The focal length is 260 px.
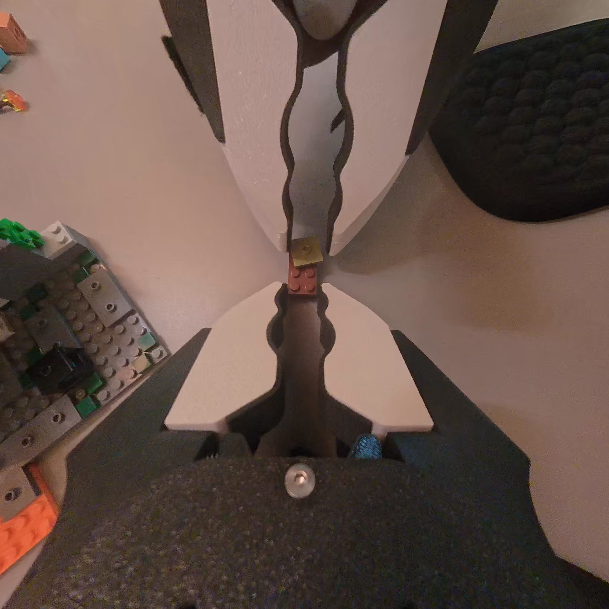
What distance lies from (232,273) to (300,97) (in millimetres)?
141

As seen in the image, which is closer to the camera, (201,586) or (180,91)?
(201,586)

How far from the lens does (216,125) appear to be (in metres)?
0.092

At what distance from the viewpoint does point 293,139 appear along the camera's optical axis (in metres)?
0.176

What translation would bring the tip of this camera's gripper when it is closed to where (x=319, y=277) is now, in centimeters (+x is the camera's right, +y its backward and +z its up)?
(1.0, -0.9, 0.7)

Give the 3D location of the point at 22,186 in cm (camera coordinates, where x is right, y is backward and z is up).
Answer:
(-18.5, -16.8, 7.8)

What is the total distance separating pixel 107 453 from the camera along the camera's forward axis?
56 millimetres

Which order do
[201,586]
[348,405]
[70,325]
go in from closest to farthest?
1. [201,586]
2. [348,405]
3. [70,325]

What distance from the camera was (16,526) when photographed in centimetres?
11.7

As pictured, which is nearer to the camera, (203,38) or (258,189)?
(203,38)

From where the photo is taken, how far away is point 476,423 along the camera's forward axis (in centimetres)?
6.4

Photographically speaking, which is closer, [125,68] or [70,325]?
[70,325]

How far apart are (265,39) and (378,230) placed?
0.106 m

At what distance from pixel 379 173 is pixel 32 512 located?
21.6 centimetres

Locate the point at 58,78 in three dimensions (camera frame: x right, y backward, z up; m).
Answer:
(-0.183, -0.191, 0.168)

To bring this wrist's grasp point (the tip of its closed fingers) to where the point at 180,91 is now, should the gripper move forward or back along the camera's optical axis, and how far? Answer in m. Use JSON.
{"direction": "forward", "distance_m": 0.044}

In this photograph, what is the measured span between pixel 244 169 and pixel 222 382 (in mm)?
81

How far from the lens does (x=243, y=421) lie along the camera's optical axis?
0.214 feet

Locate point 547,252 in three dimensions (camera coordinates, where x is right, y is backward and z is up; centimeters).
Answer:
(14.7, -15.5, 3.2)

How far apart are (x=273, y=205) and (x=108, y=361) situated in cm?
12.0

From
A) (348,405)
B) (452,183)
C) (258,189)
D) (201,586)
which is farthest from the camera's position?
(452,183)

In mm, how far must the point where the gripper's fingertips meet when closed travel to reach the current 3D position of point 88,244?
133

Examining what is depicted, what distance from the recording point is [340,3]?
0.297 feet

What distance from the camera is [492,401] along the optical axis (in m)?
0.135

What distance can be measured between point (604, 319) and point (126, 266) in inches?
11.01

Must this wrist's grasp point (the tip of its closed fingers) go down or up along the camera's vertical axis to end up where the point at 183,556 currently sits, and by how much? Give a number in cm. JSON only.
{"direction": "down", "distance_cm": 4.8}

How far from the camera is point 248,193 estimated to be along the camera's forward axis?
10.9cm
